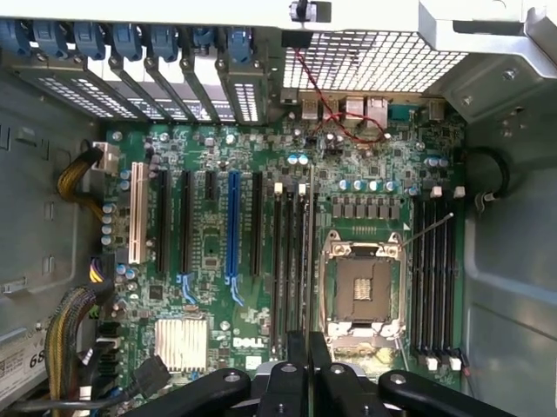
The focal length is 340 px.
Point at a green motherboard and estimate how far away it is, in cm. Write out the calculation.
Location: (183, 301)
Edges: (105, 243), (462, 247)
Size in pixels = √((462 − 105)² + (247 − 243)²) = 357 px
Real size ≈ 31.6 cm
Depth = focal length × real size ÷ size in pixels = 340 × 31.6 ÷ 357 = 30.1 cm
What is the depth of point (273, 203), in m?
0.306
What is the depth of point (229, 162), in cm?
30.6
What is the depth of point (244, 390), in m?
0.090
